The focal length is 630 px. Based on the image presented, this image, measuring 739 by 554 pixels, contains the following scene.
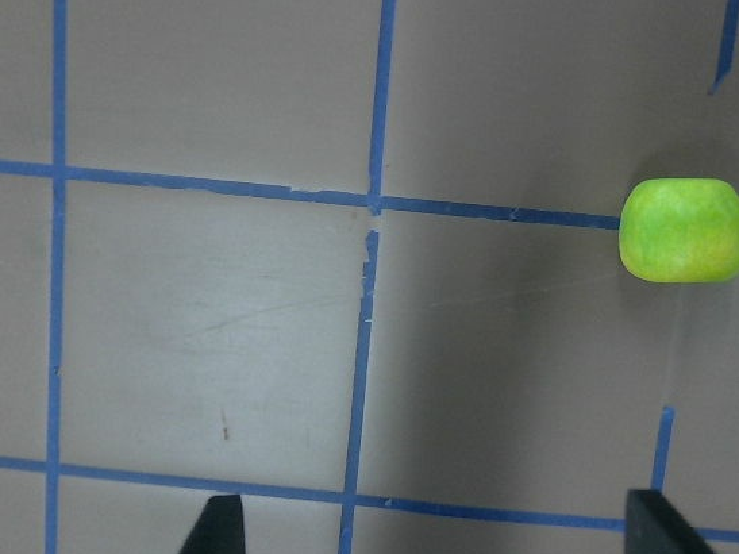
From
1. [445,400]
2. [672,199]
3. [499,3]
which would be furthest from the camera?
[445,400]

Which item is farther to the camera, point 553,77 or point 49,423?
point 49,423

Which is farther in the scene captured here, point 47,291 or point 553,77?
point 47,291

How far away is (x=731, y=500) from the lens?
486 mm

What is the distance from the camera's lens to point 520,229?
469mm

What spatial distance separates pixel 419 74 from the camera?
45.9 centimetres

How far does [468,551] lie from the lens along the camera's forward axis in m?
0.501

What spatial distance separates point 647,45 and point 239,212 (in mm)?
323

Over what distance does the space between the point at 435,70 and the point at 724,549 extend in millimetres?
438

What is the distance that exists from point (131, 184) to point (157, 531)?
279 mm

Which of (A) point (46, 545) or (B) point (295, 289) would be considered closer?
(B) point (295, 289)

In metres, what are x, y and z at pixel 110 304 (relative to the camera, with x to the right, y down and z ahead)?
(-0.201, 0.022, 0.490)

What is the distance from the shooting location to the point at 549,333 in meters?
0.477

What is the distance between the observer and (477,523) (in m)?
0.498

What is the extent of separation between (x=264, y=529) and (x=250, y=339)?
15.6 centimetres

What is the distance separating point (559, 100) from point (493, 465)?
283 millimetres

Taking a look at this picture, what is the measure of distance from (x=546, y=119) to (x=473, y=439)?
0.250 m

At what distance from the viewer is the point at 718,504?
0.487 m

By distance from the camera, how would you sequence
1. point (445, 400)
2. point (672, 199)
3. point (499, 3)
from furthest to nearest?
point (445, 400), point (499, 3), point (672, 199)

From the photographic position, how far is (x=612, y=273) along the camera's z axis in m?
0.470

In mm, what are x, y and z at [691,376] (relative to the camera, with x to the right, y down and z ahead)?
(247, 76, 476)

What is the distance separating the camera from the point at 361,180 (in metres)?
0.470

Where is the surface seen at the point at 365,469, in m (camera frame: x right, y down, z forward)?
(-0.003, 0.153, 0.497)
